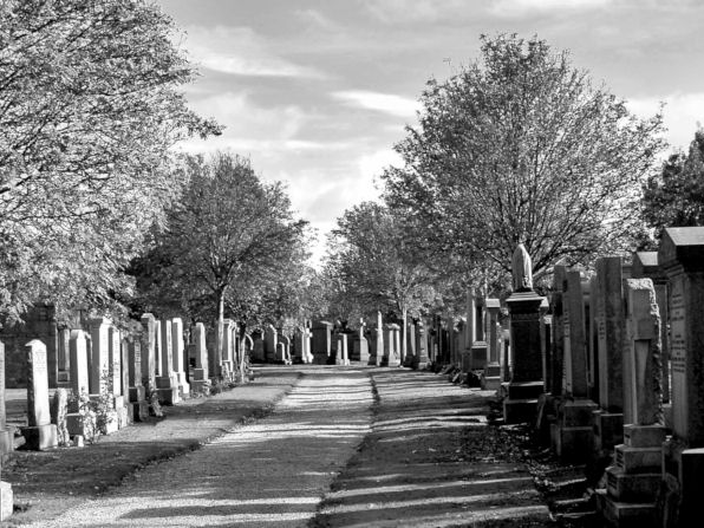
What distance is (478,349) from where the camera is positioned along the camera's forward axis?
102 ft

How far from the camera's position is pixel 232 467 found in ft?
46.9

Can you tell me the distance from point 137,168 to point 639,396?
1201 cm

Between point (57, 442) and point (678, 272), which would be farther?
point (57, 442)

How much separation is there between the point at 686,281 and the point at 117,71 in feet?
42.6

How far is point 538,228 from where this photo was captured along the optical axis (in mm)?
31780

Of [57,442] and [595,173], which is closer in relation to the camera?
[57,442]

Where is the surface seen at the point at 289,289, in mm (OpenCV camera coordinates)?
(-2811, 1178, 49759)

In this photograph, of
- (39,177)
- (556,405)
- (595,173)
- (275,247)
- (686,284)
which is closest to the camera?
(686,284)

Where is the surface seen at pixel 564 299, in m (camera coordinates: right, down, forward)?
(2.81, 0.47, 14.52)

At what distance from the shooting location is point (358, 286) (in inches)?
2685

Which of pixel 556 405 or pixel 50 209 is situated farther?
pixel 50 209

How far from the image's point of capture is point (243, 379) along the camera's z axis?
40294mm

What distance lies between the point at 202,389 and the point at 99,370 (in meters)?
12.5

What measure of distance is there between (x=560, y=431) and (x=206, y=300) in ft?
118

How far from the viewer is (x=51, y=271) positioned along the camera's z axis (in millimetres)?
18423

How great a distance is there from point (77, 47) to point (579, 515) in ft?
42.5

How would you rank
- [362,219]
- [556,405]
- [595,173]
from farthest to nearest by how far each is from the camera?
1. [362,219]
2. [595,173]
3. [556,405]

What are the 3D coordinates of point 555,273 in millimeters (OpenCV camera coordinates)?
(2853, 132, 15358)

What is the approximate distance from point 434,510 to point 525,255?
11741mm

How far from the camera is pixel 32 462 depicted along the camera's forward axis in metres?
15.3

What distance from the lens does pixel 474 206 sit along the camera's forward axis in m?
32.2

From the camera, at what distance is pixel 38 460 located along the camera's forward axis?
15561mm
